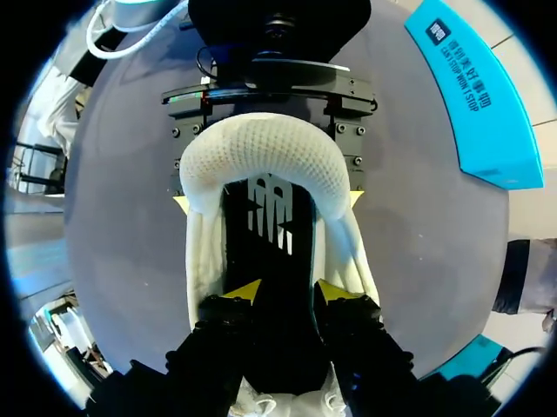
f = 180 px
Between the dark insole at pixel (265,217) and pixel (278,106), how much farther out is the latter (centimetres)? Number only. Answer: 5.3
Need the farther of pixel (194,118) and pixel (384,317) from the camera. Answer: pixel (384,317)
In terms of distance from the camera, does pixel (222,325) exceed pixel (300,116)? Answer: no
